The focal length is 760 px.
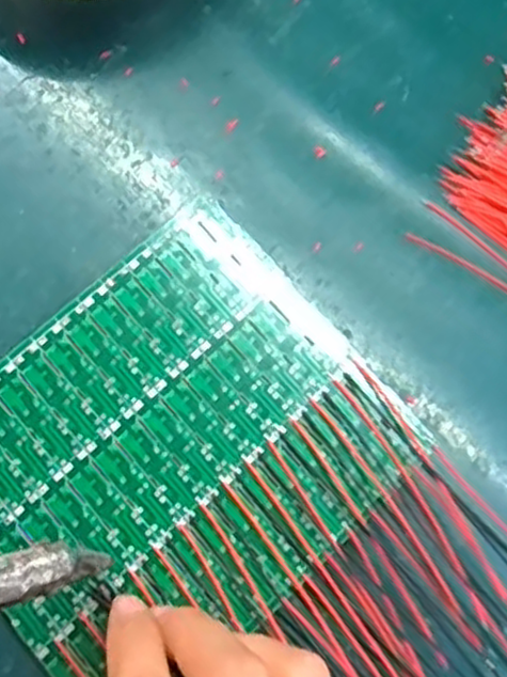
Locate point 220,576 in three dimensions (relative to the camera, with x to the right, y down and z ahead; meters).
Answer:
(-0.012, 0.080, 0.269)

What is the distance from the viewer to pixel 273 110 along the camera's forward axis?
309 millimetres

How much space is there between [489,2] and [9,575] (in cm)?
29.3

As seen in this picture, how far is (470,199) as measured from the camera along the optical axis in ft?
1.015

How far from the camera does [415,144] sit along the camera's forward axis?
1.031ft

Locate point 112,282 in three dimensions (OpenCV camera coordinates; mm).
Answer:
(-52, -21, 276)

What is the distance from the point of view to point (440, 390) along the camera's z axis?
0.993 ft

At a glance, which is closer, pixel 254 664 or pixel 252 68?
pixel 254 664

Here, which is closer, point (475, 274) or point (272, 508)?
point (272, 508)

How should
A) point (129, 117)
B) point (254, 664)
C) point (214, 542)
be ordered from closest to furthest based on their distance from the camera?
point (254, 664)
point (214, 542)
point (129, 117)

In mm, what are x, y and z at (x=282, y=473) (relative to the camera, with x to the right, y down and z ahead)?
(10, 47, 277)

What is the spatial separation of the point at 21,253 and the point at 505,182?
0.192m

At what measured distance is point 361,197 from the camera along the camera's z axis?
0.308 m

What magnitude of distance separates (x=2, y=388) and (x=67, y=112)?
11.4 cm

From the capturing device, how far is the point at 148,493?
0.270 metres

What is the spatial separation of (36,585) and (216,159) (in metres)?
0.171

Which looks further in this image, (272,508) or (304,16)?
(304,16)

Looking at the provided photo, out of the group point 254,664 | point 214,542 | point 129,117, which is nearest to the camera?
point 254,664

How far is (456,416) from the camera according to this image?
0.302m

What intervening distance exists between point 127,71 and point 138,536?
0.182 m

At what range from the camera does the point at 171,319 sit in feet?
0.913

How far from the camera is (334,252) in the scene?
11.96 inches

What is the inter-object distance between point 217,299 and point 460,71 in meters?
0.147
